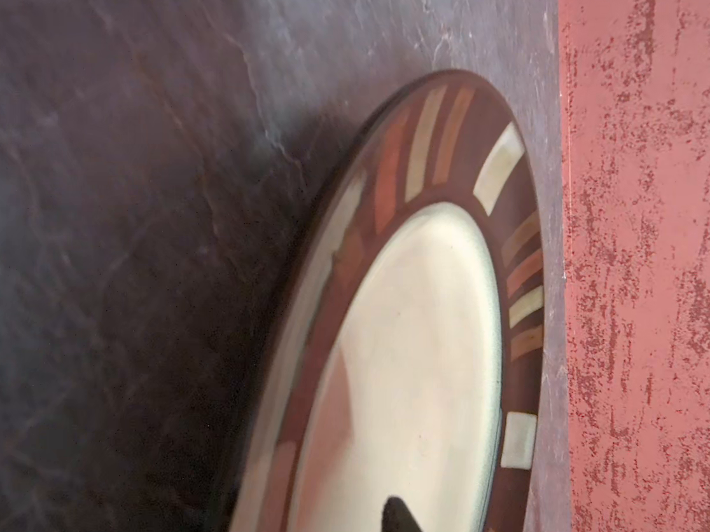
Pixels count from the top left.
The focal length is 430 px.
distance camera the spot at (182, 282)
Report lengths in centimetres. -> Somewhere near 8 centimetres.
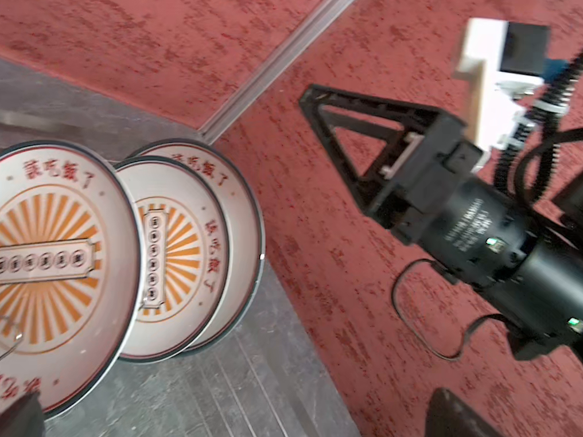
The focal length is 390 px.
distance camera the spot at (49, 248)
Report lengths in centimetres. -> Somewhere near 26 centimetres.
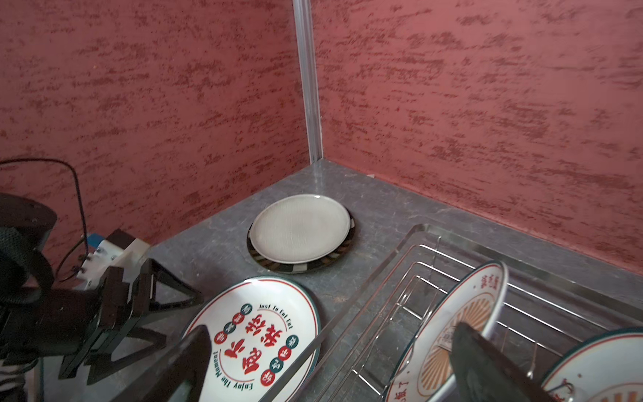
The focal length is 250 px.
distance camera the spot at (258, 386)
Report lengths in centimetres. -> Somewhere near 31 centimetres.
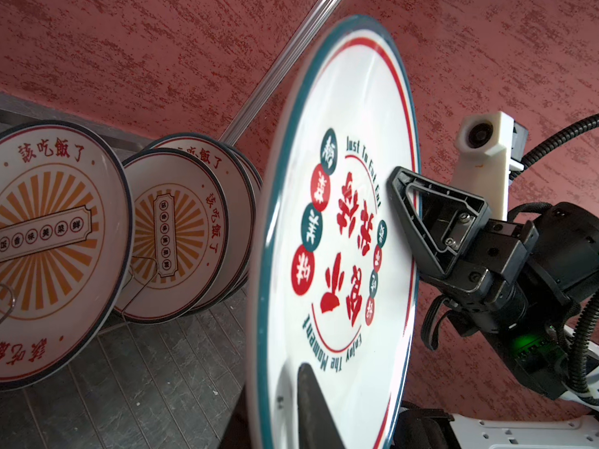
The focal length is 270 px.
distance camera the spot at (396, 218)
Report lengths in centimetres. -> Somewhere near 21 centimetres.
